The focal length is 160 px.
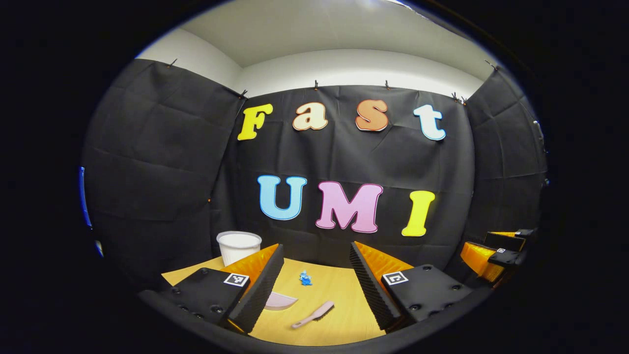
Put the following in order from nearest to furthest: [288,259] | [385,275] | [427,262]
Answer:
1. [385,275]
2. [427,262]
3. [288,259]

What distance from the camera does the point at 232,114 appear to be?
1.08m

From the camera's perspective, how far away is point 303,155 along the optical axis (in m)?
0.98

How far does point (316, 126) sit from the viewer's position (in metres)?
0.96

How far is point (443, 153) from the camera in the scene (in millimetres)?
681

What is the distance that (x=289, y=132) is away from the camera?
101.9cm

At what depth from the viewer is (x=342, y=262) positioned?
83.8 cm

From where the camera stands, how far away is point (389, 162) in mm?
809

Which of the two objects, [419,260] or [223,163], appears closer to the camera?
[419,260]

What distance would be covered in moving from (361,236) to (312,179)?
0.49 meters

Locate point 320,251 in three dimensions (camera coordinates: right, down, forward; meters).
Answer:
(0.043, 0.511, 0.887)

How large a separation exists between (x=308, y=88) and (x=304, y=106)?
0.21 metres

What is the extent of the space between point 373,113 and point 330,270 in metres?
1.14

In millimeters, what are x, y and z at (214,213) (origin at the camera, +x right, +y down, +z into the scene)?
(-751, 292, 1003)

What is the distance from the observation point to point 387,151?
81.8 centimetres

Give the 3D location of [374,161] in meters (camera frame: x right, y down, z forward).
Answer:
(0.345, -0.115, 0.838)

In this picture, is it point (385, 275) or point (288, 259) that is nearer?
point (385, 275)

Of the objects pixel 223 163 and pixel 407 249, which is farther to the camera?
pixel 223 163

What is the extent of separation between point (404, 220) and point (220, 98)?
1.61 metres

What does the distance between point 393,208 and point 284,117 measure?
0.98 metres

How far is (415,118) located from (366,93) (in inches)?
15.38

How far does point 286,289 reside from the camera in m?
0.57

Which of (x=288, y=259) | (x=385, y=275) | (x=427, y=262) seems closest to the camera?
(x=385, y=275)
